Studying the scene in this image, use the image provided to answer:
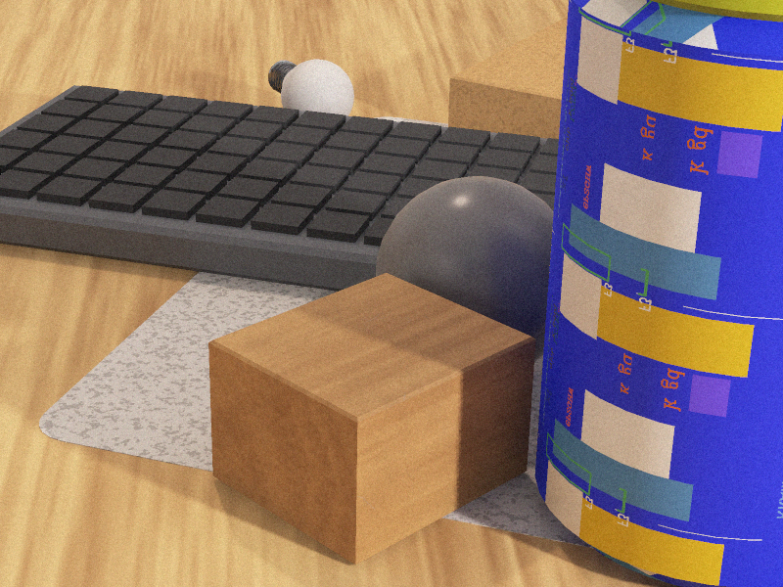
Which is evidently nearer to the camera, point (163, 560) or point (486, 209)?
point (163, 560)

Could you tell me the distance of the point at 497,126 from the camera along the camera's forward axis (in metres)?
0.606

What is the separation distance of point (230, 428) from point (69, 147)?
21.3cm

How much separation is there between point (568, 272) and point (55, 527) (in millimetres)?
136

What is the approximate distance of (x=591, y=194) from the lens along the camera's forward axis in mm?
323

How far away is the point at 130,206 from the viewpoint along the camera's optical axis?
504 millimetres

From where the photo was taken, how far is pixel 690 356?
0.318m

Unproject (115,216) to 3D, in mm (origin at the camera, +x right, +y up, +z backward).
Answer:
(-90, 25, -502)

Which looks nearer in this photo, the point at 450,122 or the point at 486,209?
the point at 486,209

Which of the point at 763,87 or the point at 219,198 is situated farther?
the point at 219,198

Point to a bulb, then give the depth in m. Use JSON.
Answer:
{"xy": [312, 86], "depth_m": 0.604}

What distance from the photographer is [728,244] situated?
1.002 feet

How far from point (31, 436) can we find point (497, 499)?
0.404ft

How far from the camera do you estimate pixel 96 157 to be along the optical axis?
54.4 centimetres

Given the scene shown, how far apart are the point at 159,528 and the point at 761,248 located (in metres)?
0.156

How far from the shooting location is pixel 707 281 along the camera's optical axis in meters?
0.310

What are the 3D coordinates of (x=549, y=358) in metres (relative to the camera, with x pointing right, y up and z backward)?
(0.037, -0.015, -0.355)

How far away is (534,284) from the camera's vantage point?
40.5cm
